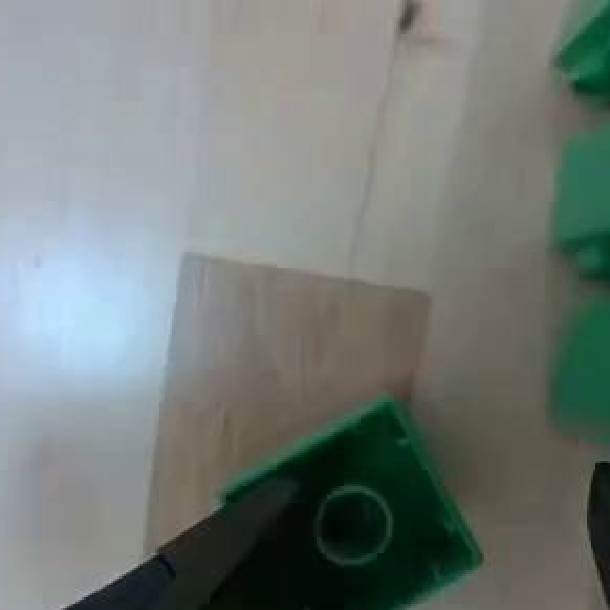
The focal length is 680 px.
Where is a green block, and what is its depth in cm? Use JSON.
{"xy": [393, 541], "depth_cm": 11.4}
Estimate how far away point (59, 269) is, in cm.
11.7
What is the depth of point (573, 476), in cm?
13.4
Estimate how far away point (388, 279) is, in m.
0.125
